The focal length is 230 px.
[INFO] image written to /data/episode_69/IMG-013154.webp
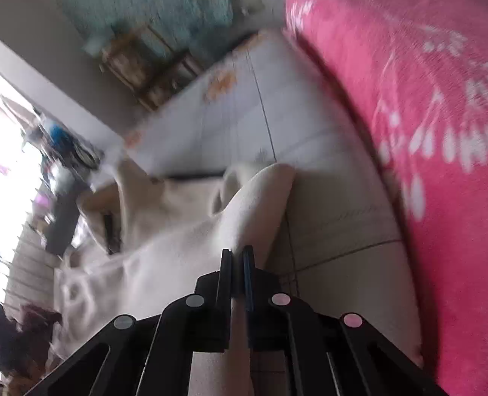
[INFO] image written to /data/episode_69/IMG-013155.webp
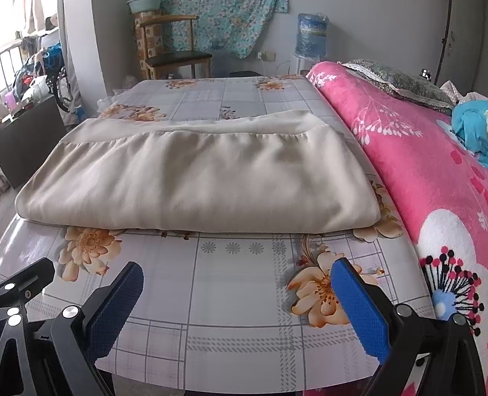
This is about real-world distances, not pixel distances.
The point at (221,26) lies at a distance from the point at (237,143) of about 190.7 cm.
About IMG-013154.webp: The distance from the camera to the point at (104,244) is 29.8 cm.
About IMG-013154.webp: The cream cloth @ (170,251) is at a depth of 18.4 cm.
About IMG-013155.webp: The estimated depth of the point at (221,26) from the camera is 159.7 cm.
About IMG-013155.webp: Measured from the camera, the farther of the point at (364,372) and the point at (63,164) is the point at (63,164).
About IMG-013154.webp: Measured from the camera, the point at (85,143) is 170.1 cm away.
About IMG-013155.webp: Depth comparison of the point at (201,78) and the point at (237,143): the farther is the point at (201,78).
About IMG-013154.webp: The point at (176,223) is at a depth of 23.0 cm.
